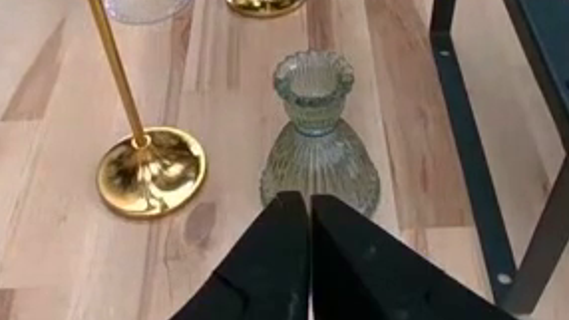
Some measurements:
(1) Tell me the distance from the viewpoint to the point at (140,94). A rough figure will do. Write numbers in words.
Solution: Four hundred forty-one millimetres
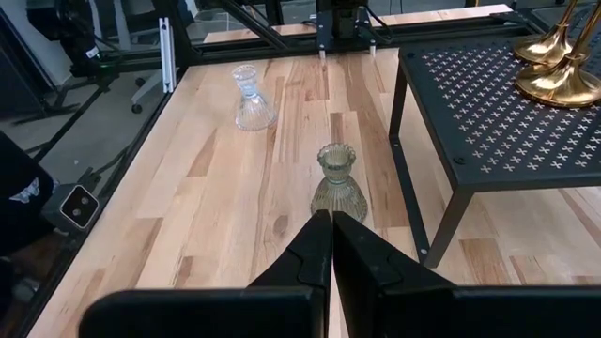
(2) Tell me the distance from the viewpoint to the point at (136,217). A rough figure will do. Write numbers in words.
Solution: Four hundred one millimetres
